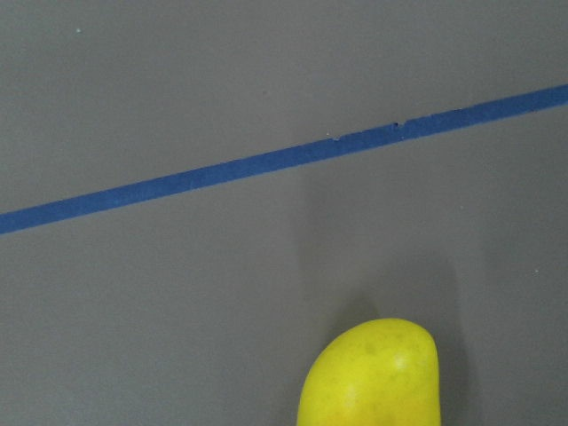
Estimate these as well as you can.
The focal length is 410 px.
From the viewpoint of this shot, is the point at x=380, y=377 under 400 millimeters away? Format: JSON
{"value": true}

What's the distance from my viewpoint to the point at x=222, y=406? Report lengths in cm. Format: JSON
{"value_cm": 21.3}

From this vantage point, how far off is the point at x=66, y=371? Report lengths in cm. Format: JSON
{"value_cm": 21.3}

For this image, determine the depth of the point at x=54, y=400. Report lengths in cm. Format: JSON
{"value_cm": 21.4}

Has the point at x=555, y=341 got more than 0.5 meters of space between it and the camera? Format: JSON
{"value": false}

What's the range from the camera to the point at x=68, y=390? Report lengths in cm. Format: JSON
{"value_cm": 21.3}

